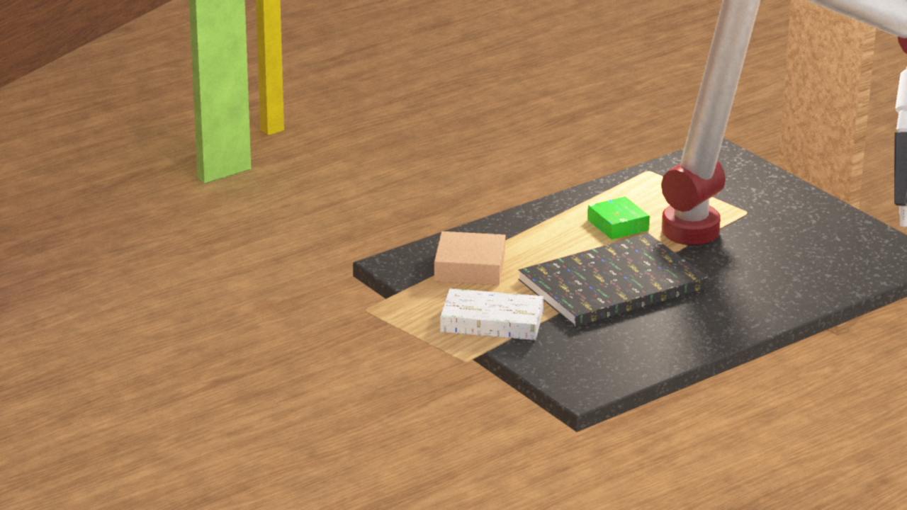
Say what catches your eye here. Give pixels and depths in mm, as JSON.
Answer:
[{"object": "book", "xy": [612, 279], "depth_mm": 3828}]

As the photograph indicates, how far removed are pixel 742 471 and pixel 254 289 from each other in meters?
1.205

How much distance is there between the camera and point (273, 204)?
18.881 ft

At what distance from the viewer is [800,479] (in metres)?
4.774

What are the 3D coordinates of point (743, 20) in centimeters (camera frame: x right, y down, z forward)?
(43.4, -35.1, 375.0)

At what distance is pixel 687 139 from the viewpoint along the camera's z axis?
12.813ft

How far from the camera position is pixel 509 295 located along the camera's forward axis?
3762 mm

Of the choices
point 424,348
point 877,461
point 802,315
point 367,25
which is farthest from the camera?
point 367,25

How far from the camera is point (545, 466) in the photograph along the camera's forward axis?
4.810 m

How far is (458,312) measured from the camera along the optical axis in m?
3.719

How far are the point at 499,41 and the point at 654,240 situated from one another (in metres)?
2.691

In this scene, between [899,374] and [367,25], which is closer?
[899,374]

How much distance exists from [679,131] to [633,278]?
2.313 meters

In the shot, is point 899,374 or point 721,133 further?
point 899,374

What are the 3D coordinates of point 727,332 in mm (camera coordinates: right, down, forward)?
(407, 115, 3728)

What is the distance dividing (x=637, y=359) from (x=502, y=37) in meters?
3.022

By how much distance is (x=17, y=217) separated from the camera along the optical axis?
18.679 ft

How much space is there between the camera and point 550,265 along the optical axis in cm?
386.7
